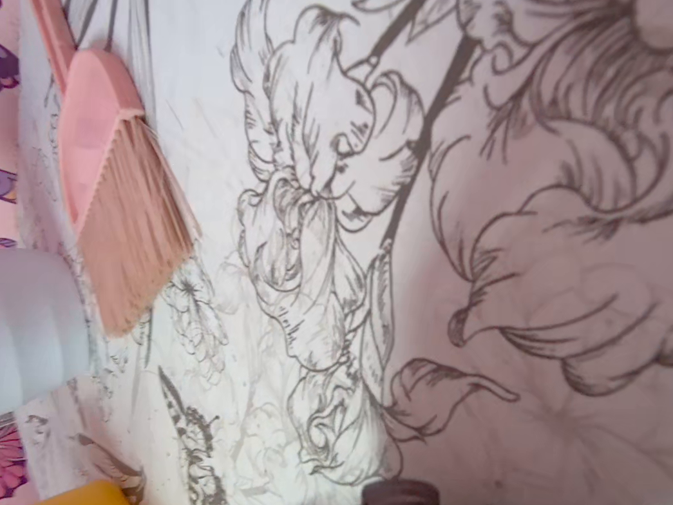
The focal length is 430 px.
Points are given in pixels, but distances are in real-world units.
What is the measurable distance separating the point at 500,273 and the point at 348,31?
65 mm

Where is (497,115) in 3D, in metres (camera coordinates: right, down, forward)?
(0.031, -0.024, 0.082)

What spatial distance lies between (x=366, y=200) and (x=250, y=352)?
85mm

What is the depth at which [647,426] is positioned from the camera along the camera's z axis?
0.07m

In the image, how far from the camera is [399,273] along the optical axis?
4.19 inches

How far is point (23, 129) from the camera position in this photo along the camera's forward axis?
0.38 meters

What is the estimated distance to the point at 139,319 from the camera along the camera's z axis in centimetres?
25.5

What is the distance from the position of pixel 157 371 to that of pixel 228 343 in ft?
0.30

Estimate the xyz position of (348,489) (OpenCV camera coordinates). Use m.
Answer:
(0.004, 0.071, 0.134)

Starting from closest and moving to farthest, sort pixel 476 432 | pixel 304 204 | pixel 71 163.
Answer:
1. pixel 476 432
2. pixel 304 204
3. pixel 71 163

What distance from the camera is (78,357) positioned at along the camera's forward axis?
0.34m

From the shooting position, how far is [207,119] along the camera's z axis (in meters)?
0.17

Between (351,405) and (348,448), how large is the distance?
1.5cm

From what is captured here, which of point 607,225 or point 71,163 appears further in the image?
point 71,163

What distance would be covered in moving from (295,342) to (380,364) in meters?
0.04

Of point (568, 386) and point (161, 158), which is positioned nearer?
point (568, 386)

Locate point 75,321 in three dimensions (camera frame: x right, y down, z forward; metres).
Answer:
(-0.181, 0.048, 0.335)

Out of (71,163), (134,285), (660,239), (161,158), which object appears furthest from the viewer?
(71,163)

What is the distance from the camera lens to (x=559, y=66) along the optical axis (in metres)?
0.07

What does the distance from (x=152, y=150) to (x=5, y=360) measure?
0.19m

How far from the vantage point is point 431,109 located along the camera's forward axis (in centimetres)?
9.4

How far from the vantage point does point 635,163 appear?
2.55 inches

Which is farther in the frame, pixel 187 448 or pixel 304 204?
pixel 187 448
